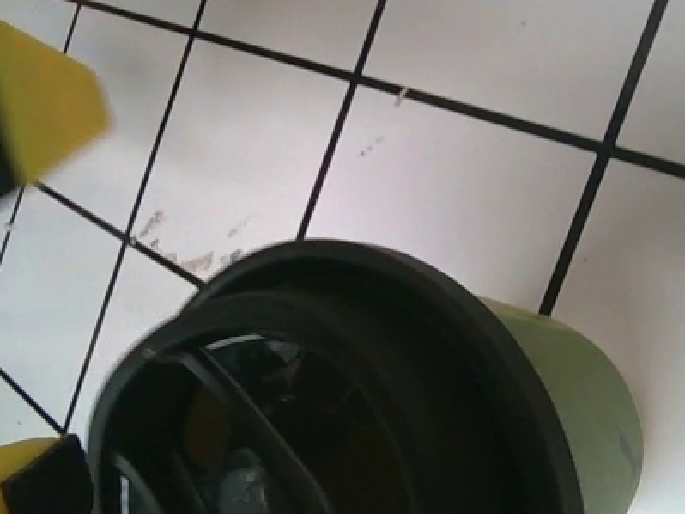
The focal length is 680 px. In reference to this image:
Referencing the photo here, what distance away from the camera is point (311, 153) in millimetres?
262

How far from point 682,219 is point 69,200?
29.3 cm

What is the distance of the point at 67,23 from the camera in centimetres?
37.4

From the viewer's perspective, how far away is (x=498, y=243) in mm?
212

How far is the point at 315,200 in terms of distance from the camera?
0.849 ft

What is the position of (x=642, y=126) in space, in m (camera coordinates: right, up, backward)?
(0.087, 0.037, -0.187)

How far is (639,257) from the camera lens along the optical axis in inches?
7.30

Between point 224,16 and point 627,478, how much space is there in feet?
0.793

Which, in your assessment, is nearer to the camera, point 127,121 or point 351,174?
point 351,174

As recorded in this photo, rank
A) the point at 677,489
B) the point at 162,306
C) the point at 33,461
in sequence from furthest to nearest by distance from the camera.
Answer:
the point at 162,306, the point at 677,489, the point at 33,461

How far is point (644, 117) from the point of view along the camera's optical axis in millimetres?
187

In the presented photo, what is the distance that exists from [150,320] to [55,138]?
0.577 feet

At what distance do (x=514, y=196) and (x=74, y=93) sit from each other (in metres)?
0.128

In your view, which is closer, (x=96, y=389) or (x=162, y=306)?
(x=162, y=306)

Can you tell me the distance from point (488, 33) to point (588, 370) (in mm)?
114

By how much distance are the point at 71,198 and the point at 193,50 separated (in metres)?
0.106

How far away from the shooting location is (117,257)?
328 mm

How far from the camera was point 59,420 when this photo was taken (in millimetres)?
345

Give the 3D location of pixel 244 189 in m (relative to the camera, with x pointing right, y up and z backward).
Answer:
(-0.040, 0.028, -0.282)

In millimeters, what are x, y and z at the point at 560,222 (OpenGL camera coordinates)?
(66, 10, -200)

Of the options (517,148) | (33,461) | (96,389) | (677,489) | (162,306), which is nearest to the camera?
(33,461)

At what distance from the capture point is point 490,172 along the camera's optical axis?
21.5 cm

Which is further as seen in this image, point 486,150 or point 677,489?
point 486,150
